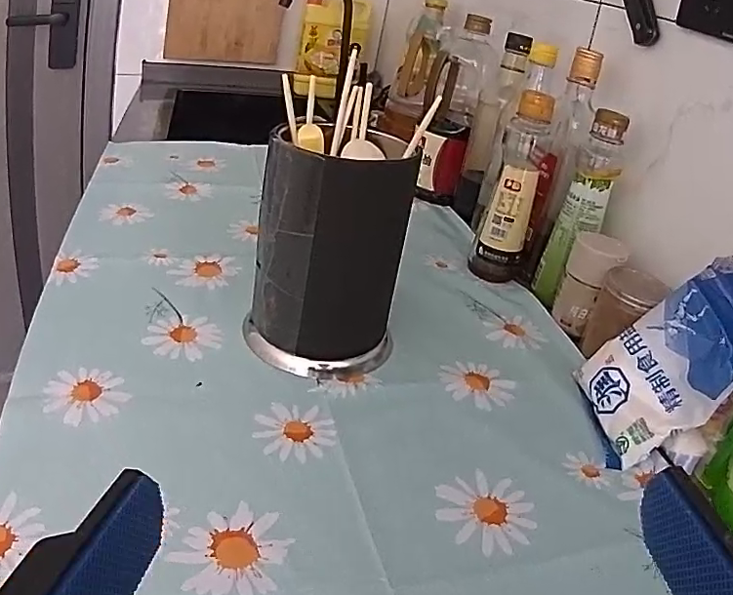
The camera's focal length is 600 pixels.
Let me know the depth of the point at (664, 167). (in cm)
The depth is 51.0 cm.
How far into the scene is the point at (656, 6), counting from the camera, in cm?
Approximately 49.7 cm.
Does the gap between the lens and the point at (679, 493) exceed 4 cm? Yes or no?
Yes.
how far away is the point at (42, 456) from the camera in this shot
(in cm)
32.1 cm from the camera.
Range to the point at (439, 160), in cm?
About 77.4 cm.
I want to know how far the point at (426, 376) is from the camera. (in cm)
Roughly 46.3 cm.
Between the point at (426, 376) and the point at (42, 456), how far is it, in cm?
Just about 28.5 cm.
